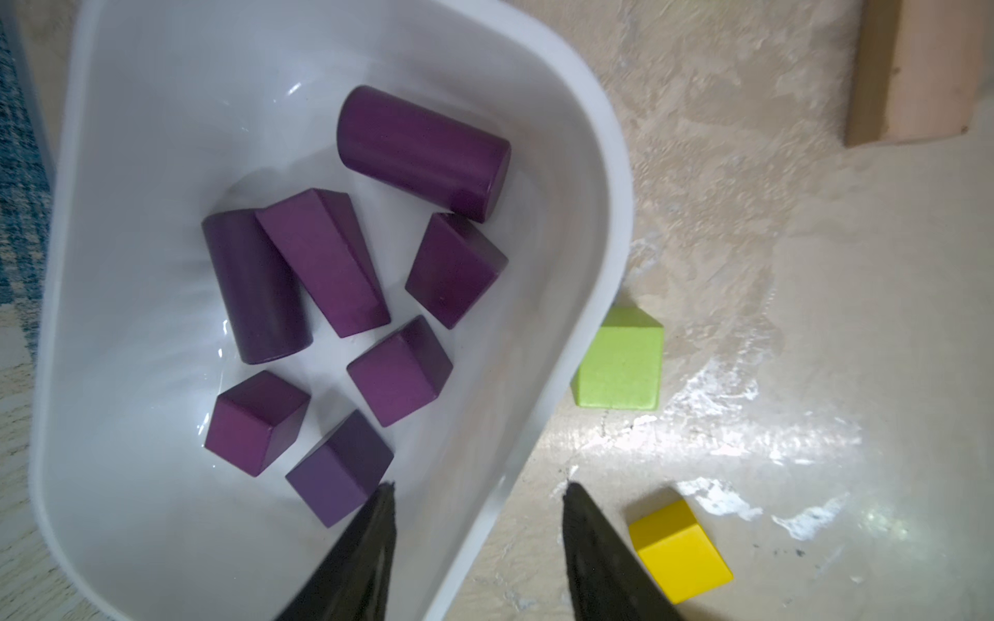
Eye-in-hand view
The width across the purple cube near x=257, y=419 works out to 4 centimetres.
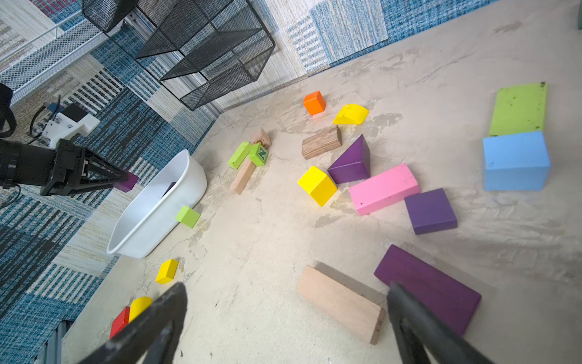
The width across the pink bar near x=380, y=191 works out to 3 centimetres.
